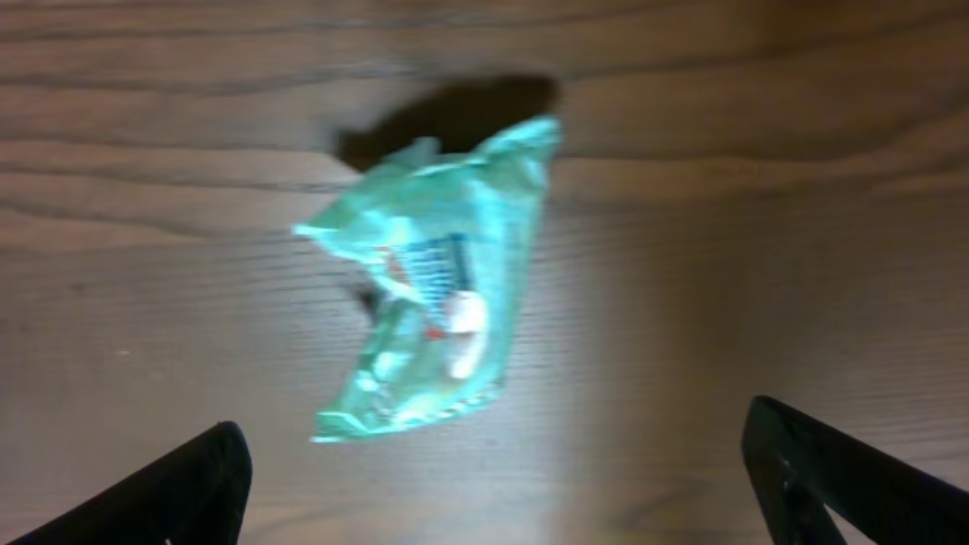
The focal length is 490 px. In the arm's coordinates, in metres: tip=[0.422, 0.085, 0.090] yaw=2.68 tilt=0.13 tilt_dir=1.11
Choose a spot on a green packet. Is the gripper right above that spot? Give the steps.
Green packet: pixel (435, 218)
Where the gripper would land: (481, 285)
Offset right in the image ≈ -0.012 m
Offset up in the image ≈ 0.021 m
Image right, in the arm's axes = (cos(yaw), sin(yaw)) = (cos(2.68), sin(2.68)) = (-0.895, 0.445)
Image up, in the arm's axes = (-sin(yaw), cos(yaw)) = (-0.445, -0.895)
Move = offset right * image right + offset up * image up = -0.012 * (-0.895, 0.445) + 0.021 * (-0.445, -0.895) = (0.001, -0.024) m
New position = tip + move = (0.422, 0.085) + (0.001, -0.024) = (0.423, 0.061) m
Length of the move = sqrt(0.001^2 + (-0.024)^2) = 0.024 m
Lined up (within 0.02 m)? 0.024 >= 0.02, so no
